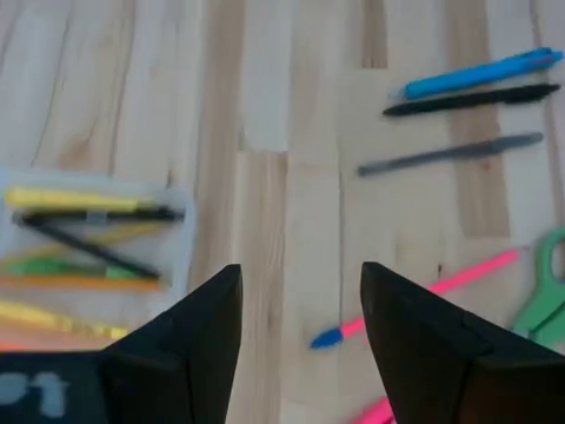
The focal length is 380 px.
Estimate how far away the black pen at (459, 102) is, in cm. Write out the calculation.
Physical size ≈ 14.5 cm
Opposite edges: (384, 114), (556, 89)
Size in the image = √((556 − 384)² + (114 − 89)²) = 174 px
Depth = focal length × physical size / size in the image = 380 × 14.5 / 174 = 31.7 cm
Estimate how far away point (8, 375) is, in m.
0.04
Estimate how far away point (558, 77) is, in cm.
32.5
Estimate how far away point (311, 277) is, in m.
0.30
